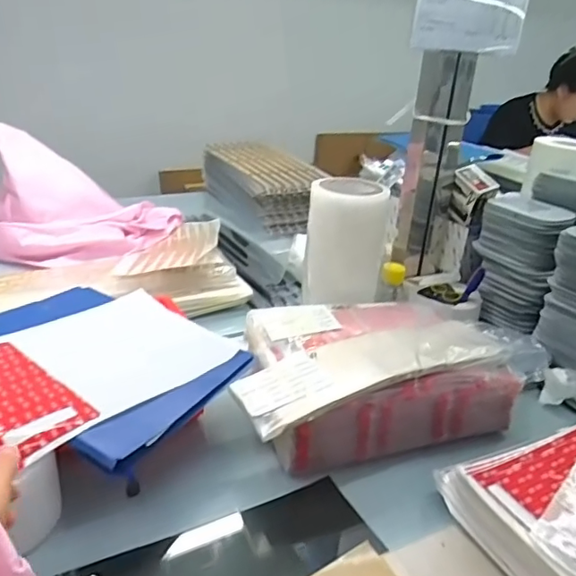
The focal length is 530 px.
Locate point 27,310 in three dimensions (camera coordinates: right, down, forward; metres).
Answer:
(-0.354, 0.031, 0.717)

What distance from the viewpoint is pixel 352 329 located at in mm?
723

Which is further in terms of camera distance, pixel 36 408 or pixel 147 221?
pixel 147 221

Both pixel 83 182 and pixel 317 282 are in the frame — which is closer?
pixel 317 282

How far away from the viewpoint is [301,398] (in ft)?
1.868

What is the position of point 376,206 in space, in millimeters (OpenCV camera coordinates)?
(135, -124, 801)

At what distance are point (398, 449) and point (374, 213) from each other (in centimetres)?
35.1

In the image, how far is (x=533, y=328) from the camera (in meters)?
0.849

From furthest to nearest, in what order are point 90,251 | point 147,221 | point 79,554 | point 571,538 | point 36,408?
1. point 147,221
2. point 90,251
3. point 79,554
4. point 36,408
5. point 571,538

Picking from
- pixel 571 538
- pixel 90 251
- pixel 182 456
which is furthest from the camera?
pixel 90 251

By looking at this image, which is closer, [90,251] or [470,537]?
[470,537]

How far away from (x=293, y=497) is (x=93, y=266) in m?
0.539

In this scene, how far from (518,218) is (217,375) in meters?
0.545

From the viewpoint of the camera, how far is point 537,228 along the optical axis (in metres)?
0.817

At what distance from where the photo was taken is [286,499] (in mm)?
627

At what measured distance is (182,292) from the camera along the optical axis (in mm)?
906

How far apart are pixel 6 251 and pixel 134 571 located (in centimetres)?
71.4

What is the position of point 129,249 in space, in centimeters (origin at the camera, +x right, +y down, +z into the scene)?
(-33.5, -8.0, 111.5)

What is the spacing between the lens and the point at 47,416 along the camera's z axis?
0.513m

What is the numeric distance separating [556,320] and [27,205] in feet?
3.287

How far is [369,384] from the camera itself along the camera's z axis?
1.947 feet

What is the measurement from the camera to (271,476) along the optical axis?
64.7 centimetres

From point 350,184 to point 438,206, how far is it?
0.789ft
